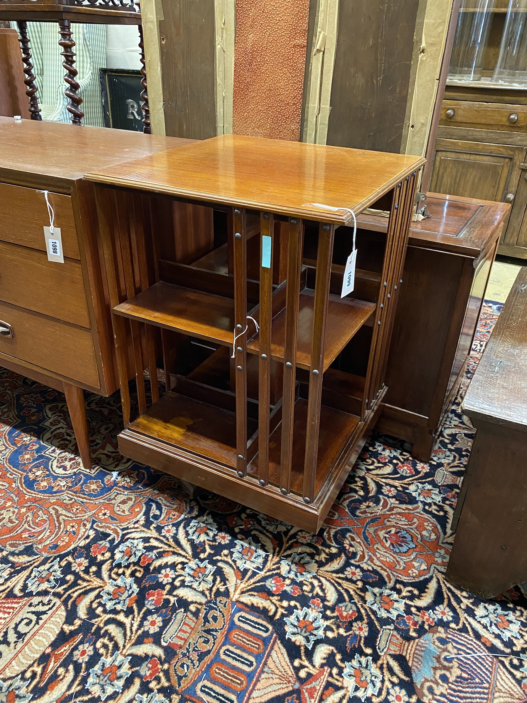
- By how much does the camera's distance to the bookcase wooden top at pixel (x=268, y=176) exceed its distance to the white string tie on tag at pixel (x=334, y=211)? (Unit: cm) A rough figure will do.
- It's 20 centimeters deeper.
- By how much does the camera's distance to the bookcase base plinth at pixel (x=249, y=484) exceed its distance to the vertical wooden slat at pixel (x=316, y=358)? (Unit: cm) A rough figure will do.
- It's 23 centimeters deeper.
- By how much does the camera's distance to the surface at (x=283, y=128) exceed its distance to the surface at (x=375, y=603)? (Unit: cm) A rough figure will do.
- It's 40 centimeters deeper.
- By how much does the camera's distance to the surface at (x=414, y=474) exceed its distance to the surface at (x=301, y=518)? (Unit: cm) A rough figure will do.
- It's 42 centimeters deeper.
